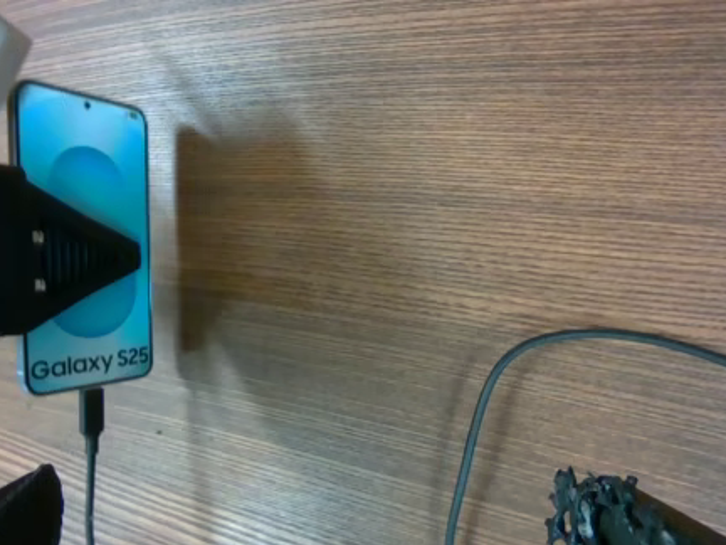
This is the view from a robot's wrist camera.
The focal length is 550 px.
Input: Along the approach axis, how far is the phone ahead of the jaws? Use meters.
Output: 0.193 m forward.
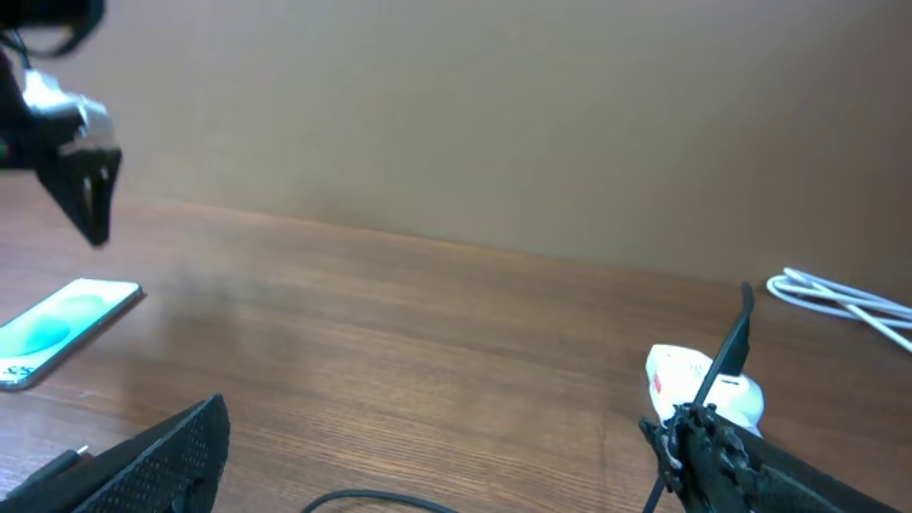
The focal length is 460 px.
Input: Along the approach axis, how far is the phone ahead of the jaws? Use meters.
Output: 0.246 m forward.
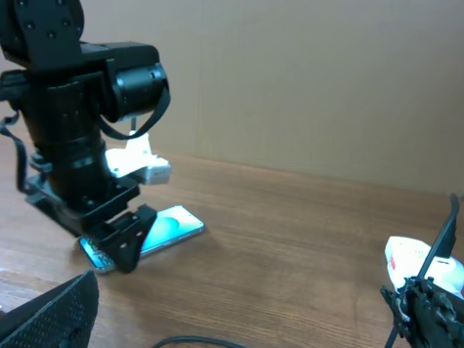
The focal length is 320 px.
Input: Along the approach axis, how far is the phone ahead of the jaws? Use meters.
Output: 0.285 m forward.
